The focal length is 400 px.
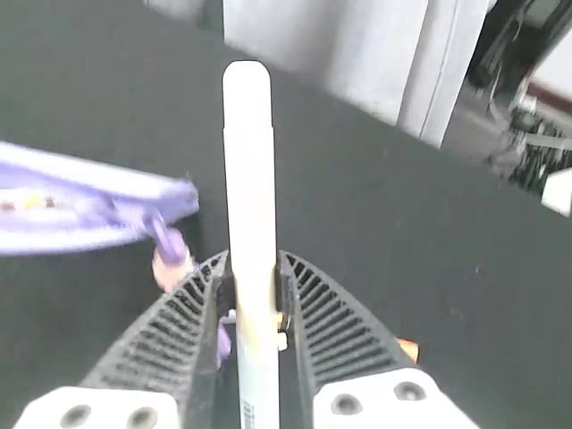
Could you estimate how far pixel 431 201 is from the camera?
375 mm

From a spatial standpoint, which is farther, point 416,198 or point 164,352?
point 416,198

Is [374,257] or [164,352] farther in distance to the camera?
[374,257]

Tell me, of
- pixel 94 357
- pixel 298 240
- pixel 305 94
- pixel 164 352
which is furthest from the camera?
pixel 305 94

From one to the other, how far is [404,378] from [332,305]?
30 mm

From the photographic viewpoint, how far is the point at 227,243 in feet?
1.082

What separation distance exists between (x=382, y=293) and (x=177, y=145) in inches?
8.76

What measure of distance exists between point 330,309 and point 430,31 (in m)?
0.484

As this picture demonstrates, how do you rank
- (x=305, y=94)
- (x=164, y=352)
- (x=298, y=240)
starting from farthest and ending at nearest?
(x=305, y=94) → (x=298, y=240) → (x=164, y=352)

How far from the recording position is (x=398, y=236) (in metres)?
0.352

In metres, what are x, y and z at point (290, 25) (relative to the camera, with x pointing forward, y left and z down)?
(0.541, -0.012, -0.247)

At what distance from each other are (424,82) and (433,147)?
169 mm

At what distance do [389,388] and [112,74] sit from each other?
16.47 inches

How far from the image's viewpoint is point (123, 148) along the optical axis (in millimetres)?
364

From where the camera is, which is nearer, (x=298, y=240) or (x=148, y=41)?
(x=298, y=240)

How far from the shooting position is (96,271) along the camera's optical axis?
303 mm

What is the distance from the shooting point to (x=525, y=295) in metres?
0.337

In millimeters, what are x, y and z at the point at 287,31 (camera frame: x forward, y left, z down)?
(547, -9, -241)

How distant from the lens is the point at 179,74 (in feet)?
1.383

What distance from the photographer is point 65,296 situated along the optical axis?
29.1 cm

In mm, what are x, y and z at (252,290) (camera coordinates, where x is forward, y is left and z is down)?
(130, 9, 26)

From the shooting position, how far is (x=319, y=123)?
0.409m

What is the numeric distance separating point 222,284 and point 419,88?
505 millimetres
